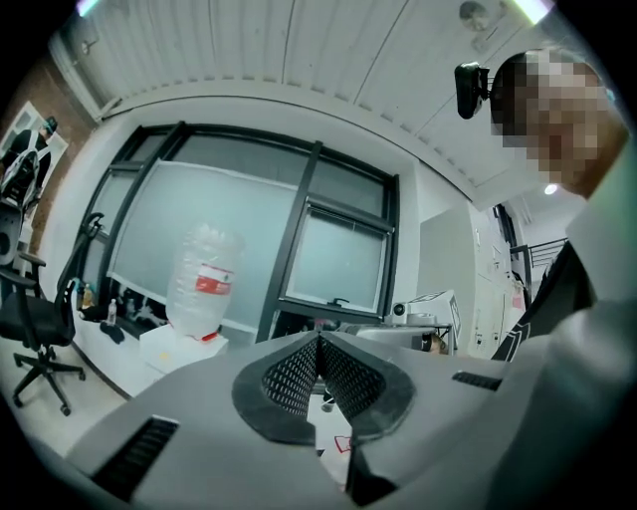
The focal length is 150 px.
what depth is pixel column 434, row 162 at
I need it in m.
Close to 1.27 m.
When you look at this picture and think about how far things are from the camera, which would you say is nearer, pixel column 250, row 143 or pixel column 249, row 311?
Pretty sure it's pixel column 249, row 311.
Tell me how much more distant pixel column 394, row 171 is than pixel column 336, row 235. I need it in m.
About 0.19 m further away.
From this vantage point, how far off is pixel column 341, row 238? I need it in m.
I'd say 1.25 m.
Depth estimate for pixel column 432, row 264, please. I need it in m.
I'd estimate 0.85 m.
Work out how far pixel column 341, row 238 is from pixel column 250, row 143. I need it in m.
Just about 1.40 m.
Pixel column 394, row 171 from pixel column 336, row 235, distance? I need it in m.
Looks like 1.05 m.
